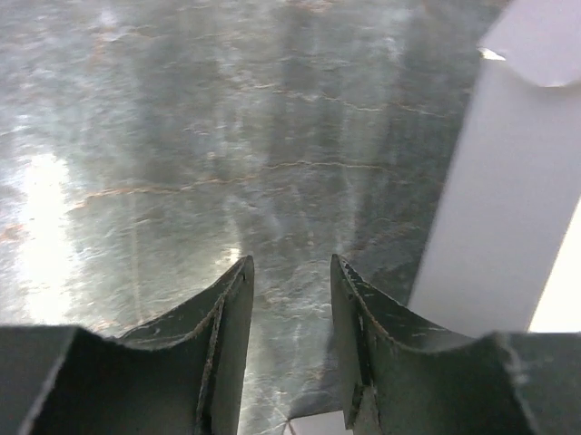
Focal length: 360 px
Operator: how far away is point (381, 393) from the camera in this shot
[A] 0.061 m [B] 0.123 m
Robot: A
Operator: What's the camera's distance to point (123, 186)?
[A] 0.146 m [B] 0.276 m
Robot: A
Operator: Can you estimate how far point (124, 105) is from point (160, 29)?
[A] 0.087 m [B] 0.053 m [C] 0.032 m [D] 0.020 m
Robot: C
Operator: How far do you reckon point (381, 393) is from point (88, 312)?
[A] 0.140 m [B] 0.605 m [C] 0.291 m [D] 1.256 m
Robot: A
Operator: What's the camera depth reading for point (160, 29)?
[A] 0.136 m [B] 0.353 m [C] 0.219 m
Robot: A
Operator: what depth is point (280, 41) at
[A] 0.155 m [B] 0.221 m
Robot: A
Operator: In this picture, how far from the camera is point (88, 312)?
[A] 0.153 m [B] 0.099 m
Robot: A
Operator: what depth is point (124, 105) at
[A] 0.072 m [B] 0.138 m
Robot: B
